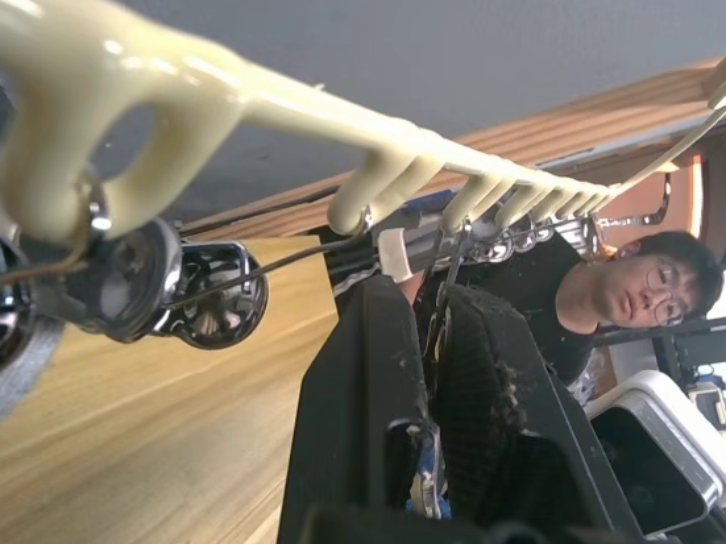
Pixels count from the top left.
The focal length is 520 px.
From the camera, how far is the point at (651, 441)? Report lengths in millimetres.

About 146 mm

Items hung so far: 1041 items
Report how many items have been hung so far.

1041 items

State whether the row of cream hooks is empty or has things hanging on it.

Things are hanging on it.

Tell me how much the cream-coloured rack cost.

Can't tell from the photo.

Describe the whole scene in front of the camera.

A glossy cream-coloured rack with a row of curved hooks runs diagonally across the view, with shiny metal items hanging from it and dark gripper fingers reaching toward it. A pale wooden surface is on the left. On the right, a person with dark hair, glasses and a black top appears sideways in the background.

